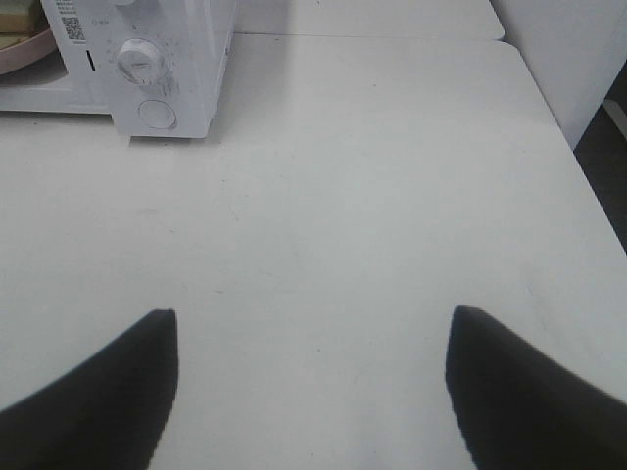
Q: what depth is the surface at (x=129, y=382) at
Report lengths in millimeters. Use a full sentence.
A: The distance from the camera to the surface at (x=129, y=382) is 90 millimeters.
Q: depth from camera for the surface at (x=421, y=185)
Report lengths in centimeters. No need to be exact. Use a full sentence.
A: The range from the camera to the surface at (x=421, y=185) is 50 centimeters.
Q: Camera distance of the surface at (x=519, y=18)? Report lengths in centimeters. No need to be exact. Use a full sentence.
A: From where the picture was taken, the surface at (x=519, y=18) is about 68 centimeters away.
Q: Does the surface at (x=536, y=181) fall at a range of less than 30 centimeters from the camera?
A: No
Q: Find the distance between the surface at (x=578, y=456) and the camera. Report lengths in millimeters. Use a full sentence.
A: The depth of the surface at (x=578, y=456) is 69 millimeters.
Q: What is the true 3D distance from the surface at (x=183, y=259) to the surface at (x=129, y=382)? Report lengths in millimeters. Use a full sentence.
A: The actual distance between the surface at (x=183, y=259) and the surface at (x=129, y=382) is close to 351 millimeters.
